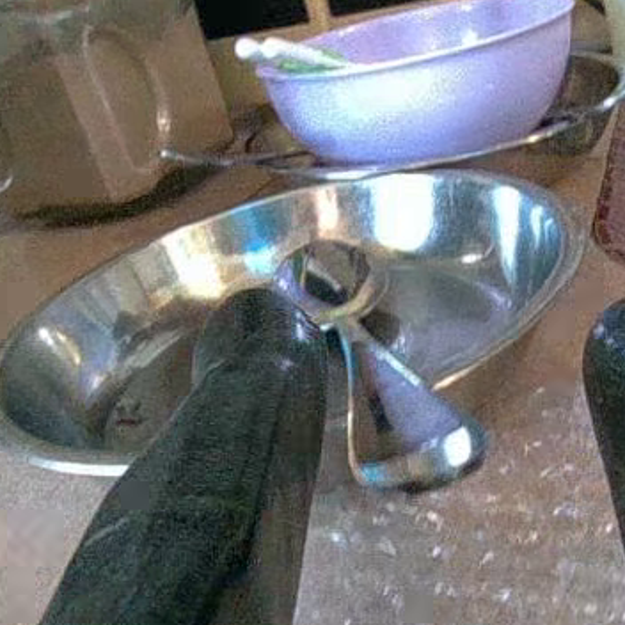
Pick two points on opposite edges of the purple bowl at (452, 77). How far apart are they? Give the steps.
Actual size ~ 12.6 cm
Opposite edges: (276, 111), (569, 56)
Size in pixels = sqrt((569 - 276)**2 + (111 - 56)**2) = 298 px
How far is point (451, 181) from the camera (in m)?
0.24
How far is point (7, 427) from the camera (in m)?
0.16
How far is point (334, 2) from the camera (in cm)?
41.7
